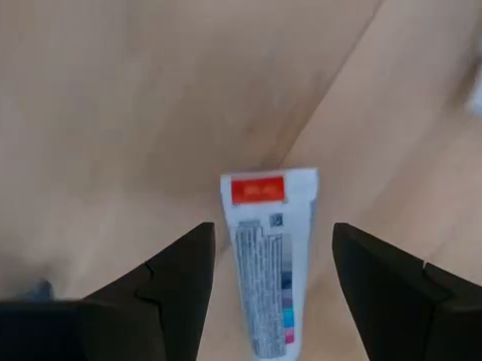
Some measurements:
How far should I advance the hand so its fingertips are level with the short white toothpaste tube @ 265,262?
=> Approx. 1.0 centimetres
